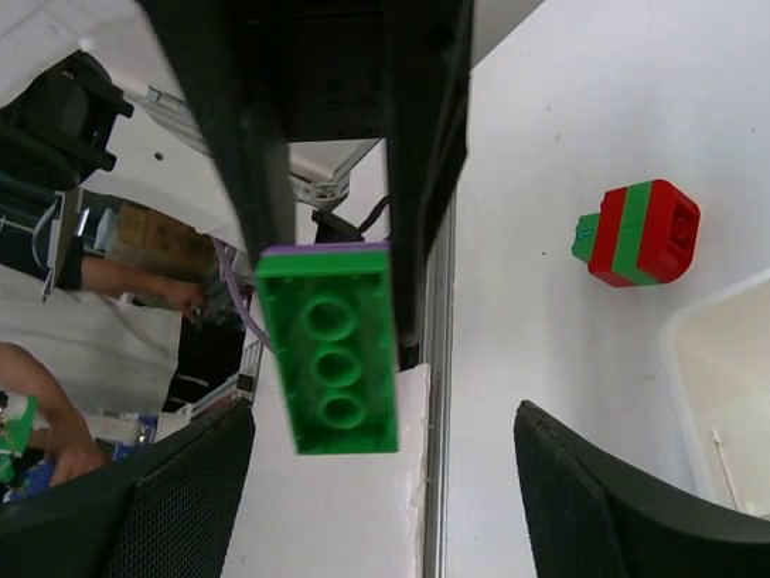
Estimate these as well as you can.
<question>Gripper needs to go left or right to reach the green brick at (326, 301)?</question>
<answer>Left.</answer>
